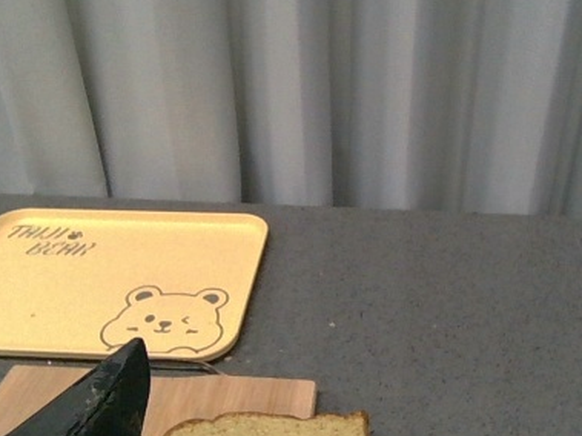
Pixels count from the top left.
Depth to the spot at pixel x=301, y=246, please. Report lengths in inches.
Answer:
Approx. 25.9 in
what is distance of the spot at pixel x=92, y=387 to the camera
Report lengths in inches.
Answer:
Approx. 3.4 in
Checking: how far is the spot at pixel x=401, y=367 from my camera right now in inches?
Answer:
Approx. 19.3 in
Which sits further from the lens, the spot at pixel x=160, y=393 or the spot at pixel x=155, y=221?
Answer:
The spot at pixel x=155, y=221
What's the camera's distance to the spot at pixel x=499, y=177 in inches?
Answer:
Approx. 27.6 in
Guess how far the spot at pixel x=52, y=60 is from the lens. Report lengths in inches.
Answer:
Approx. 26.2 in
